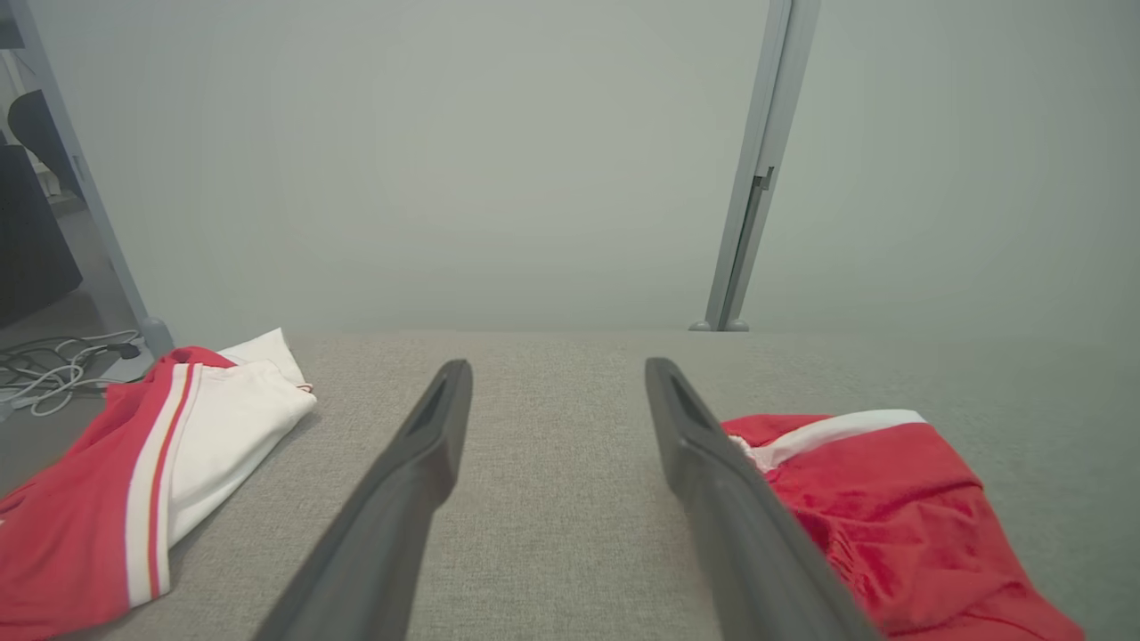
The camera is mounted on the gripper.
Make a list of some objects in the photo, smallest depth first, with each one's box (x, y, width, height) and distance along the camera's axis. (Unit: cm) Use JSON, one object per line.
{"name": "red and white garment", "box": [723, 410, 360, 231], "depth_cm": 19.1}
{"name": "red and white garment", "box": [0, 329, 315, 312], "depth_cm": 19.5}

